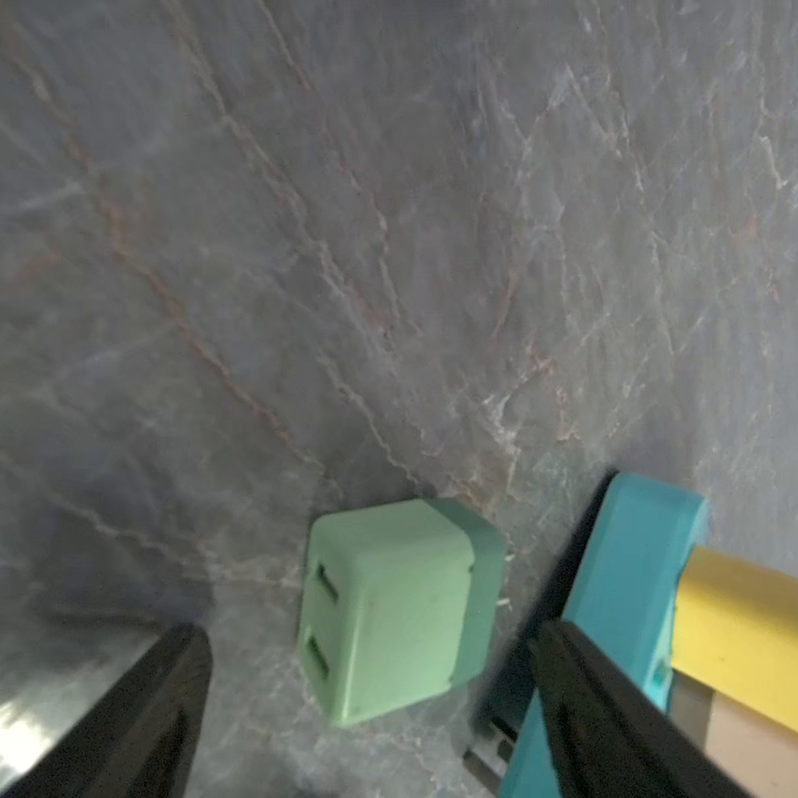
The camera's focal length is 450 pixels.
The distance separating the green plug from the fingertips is 0.9 cm.
